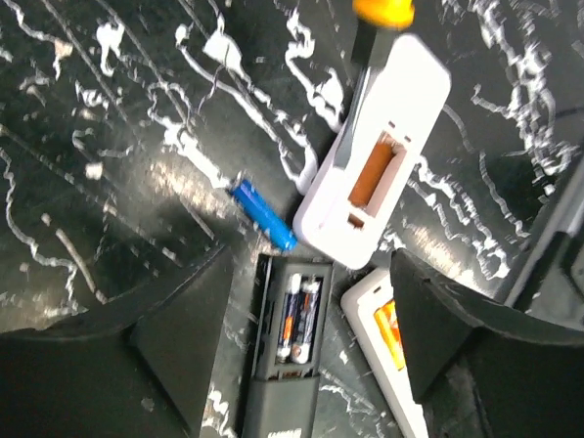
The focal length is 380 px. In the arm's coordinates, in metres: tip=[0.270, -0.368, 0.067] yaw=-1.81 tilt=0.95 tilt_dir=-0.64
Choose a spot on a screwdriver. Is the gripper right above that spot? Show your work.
Screwdriver: pixel (383, 8)
Where the gripper would land: (259, 242)
Gap right in the image ~ 0.000 m
Gap up in the image ~ 0.078 m
Image right, in the arm's axes = (cos(yaw), sin(yaw)) = (cos(-1.81), sin(-1.81)) = (-0.237, -0.972)
Image up, in the arm's axes = (-sin(yaw), cos(yaw)) = (0.972, -0.237)
Move = gap right * image right + gap up * image up = 0.000 * (-0.237, -0.972) + 0.078 * (0.972, -0.237) = (0.076, -0.018) m
Target = tip + move = (0.270, -0.368) + (0.076, -0.018) = (0.346, -0.386) m
Length of the move = sqrt(0.076**2 + (-0.018)**2) = 0.078 m
Lined up (within 0.02 m)? 0.078 >= 0.02, so no
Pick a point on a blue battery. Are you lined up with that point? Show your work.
Blue battery: pixel (245, 193)
Where the gripper would land: (259, 242)
Gap right in the image ~ -0.011 m
Gap up in the image ~ 0.025 m
Image right, in the arm's axes = (cos(yaw), sin(yaw)) = (cos(-1.81), sin(-1.81)) = (-0.237, -0.972)
Image up, in the arm's axes = (-sin(yaw), cos(yaw)) = (0.972, -0.237)
Move = gap right * image right + gap up * image up = -0.011 * (-0.237, -0.972) + 0.025 * (0.972, -0.237) = (0.027, 0.005) m
Target = tip + move = (0.270, -0.368) + (0.027, 0.005) = (0.297, -0.363) m
Length of the move = sqrt(0.027**2 + 0.005**2) = 0.027 m
Lined up (within 0.02 m)? 0.027 >= 0.02, so no
